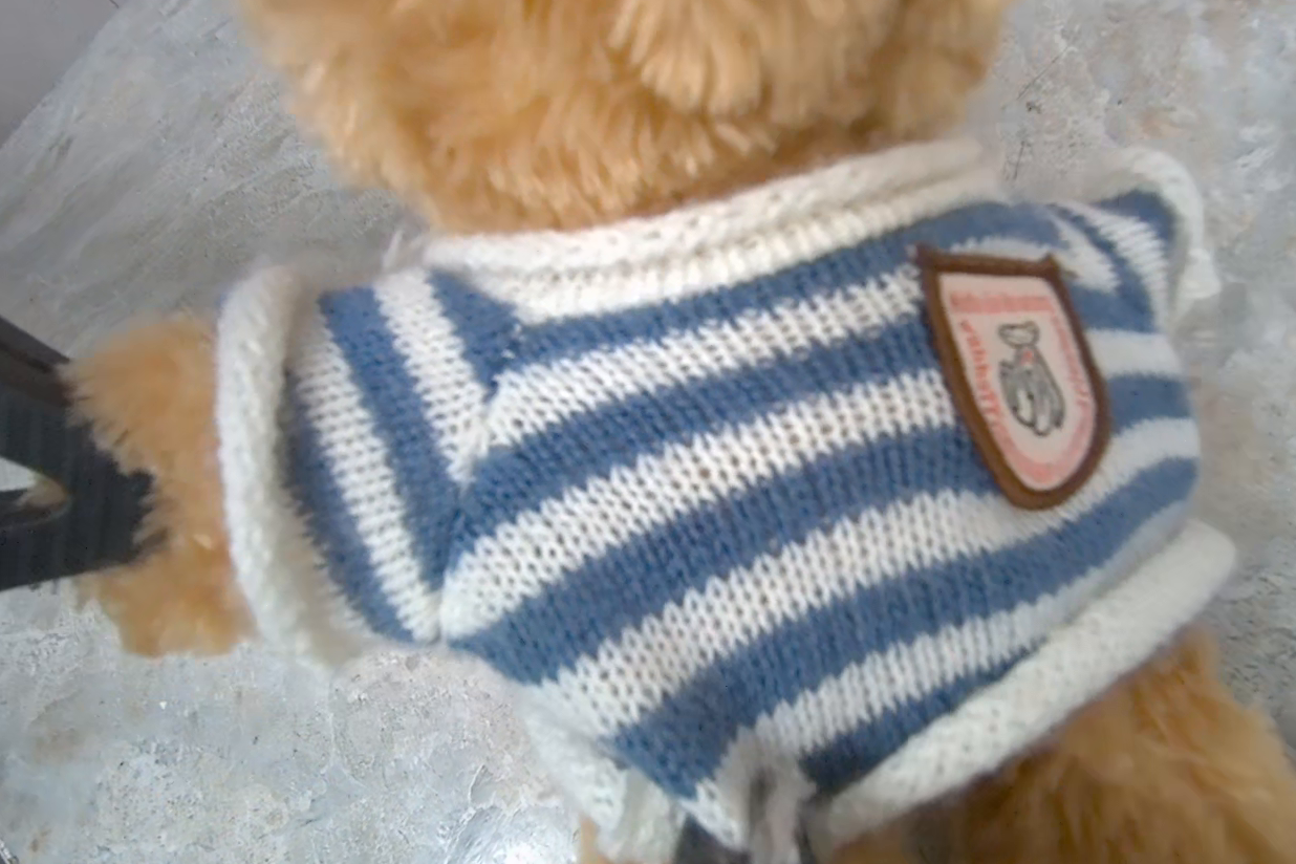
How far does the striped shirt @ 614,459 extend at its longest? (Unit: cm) Around 13.6 centimeters, longest side.
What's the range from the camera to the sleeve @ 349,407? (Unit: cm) Roughly 8.9 centimeters.
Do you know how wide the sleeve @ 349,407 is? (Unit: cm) Something like 3.2 centimeters.
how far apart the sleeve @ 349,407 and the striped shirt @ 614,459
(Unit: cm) I'd say 3.6 centimeters.
